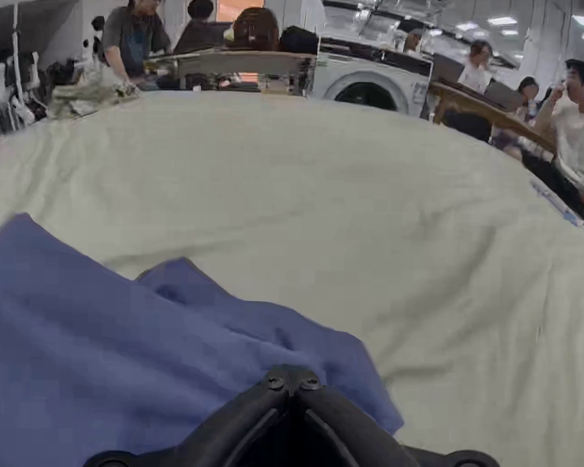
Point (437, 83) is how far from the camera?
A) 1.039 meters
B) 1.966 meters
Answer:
A) 1.039 meters
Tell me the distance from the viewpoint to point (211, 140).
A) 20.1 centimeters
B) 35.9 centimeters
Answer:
B) 35.9 centimeters
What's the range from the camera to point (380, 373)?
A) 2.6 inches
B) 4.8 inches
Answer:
B) 4.8 inches
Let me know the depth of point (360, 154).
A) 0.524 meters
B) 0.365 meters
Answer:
B) 0.365 meters
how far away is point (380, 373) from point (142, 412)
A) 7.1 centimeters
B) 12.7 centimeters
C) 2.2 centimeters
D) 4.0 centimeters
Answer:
B) 12.7 centimeters
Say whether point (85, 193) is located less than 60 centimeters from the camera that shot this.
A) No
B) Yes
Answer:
B) Yes
